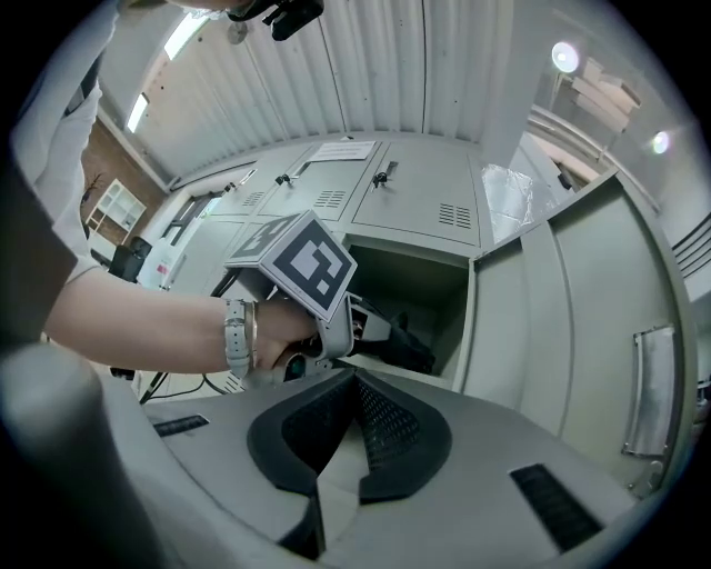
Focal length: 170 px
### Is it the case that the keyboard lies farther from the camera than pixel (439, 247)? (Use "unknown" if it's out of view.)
unknown

